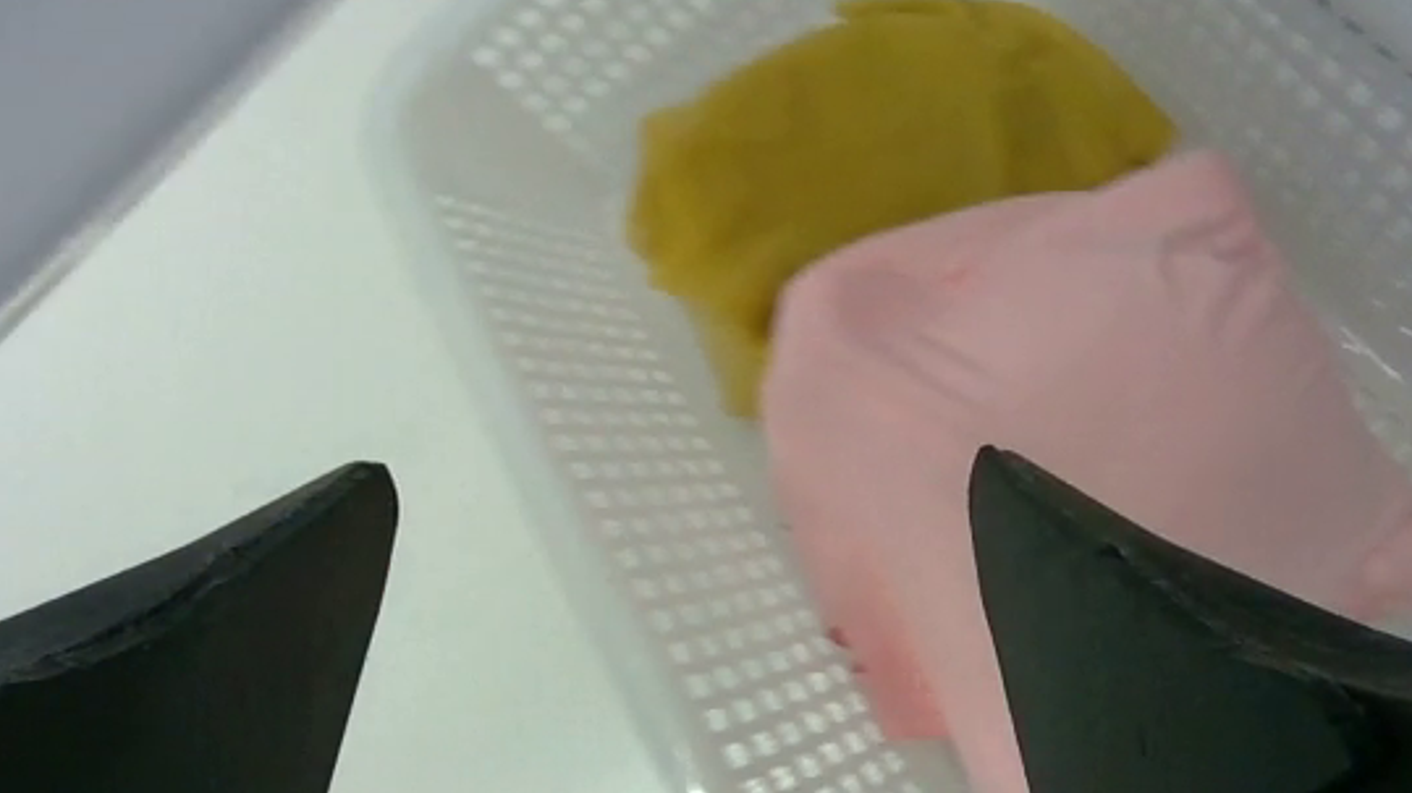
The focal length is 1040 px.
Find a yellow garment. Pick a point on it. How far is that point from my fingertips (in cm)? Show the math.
Where the fingertips would meet: pixel (678, 479), depth ≈ 14.9 cm
Yellow garment: pixel (894, 132), depth ≈ 31.8 cm
Ahead = object depth - fingertip depth = 31.8 - 14.9 = 16.9 cm
Right of the fingertips ≈ 6.0 cm
Down from the fingertips ≈ -8.5 cm
Total distance = sqrt(ahead^2 + right^2 + down^2) = sqrt(16.9^2 + 6.0^2 + (-8.5)^2) = 19.8 cm
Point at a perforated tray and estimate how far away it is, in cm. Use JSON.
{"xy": [530, 53], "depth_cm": 36.6}
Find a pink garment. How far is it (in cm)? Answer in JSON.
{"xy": [1077, 391], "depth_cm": 26.2}
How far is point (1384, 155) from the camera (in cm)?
27.4
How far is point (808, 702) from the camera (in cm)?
29.9
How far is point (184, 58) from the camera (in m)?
0.531
